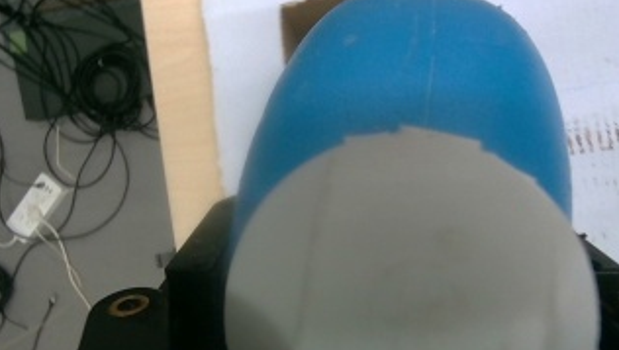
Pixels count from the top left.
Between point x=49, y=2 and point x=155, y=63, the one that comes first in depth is point x=155, y=63.
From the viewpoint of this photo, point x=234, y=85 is 546 mm away.
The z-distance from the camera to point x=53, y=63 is 1346 mm.
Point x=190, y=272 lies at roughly 75 mm from the camera.
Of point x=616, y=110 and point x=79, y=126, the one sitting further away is point x=79, y=126.
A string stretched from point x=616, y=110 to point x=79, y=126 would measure 1367 mm.
